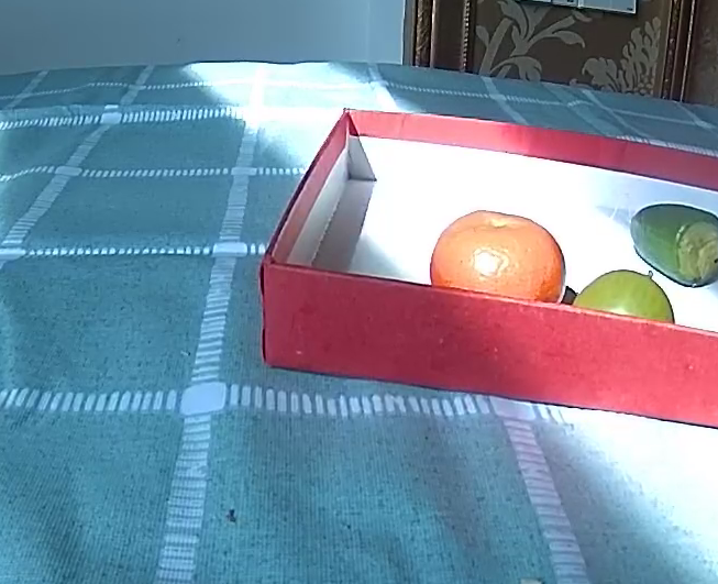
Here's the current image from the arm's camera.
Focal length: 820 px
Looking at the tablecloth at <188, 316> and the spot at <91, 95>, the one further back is the spot at <91, 95>.
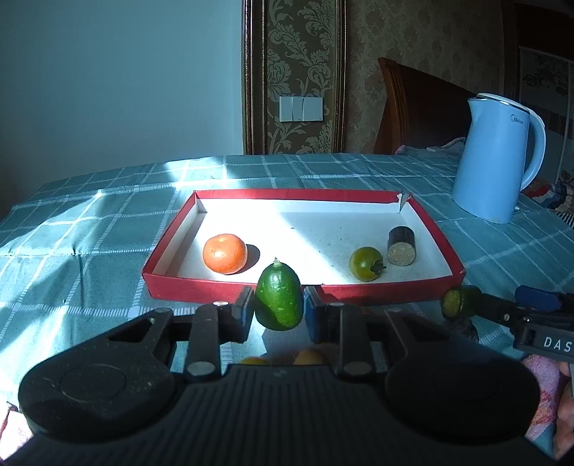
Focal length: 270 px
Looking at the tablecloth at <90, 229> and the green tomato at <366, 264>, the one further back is the tablecloth.
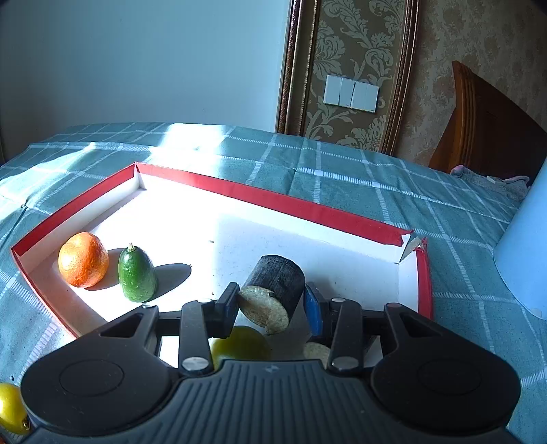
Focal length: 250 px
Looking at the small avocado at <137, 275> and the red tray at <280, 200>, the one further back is the red tray.
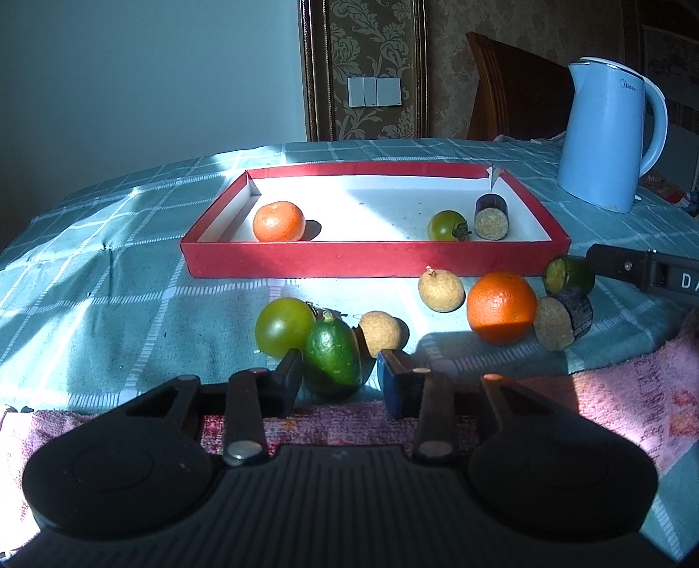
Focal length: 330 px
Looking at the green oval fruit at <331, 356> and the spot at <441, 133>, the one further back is the spot at <441, 133>.
